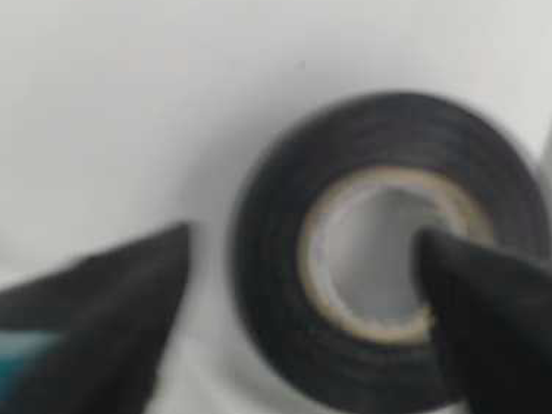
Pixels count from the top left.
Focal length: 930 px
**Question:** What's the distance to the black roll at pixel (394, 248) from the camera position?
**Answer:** It's about 215 mm away.

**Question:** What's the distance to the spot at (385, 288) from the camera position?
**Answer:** It's about 213 mm away.

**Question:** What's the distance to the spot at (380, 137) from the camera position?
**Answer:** It's about 181 mm away.

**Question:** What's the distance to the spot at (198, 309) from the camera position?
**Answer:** It's about 218 mm away.

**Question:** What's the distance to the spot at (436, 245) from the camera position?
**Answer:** It's about 163 mm away.

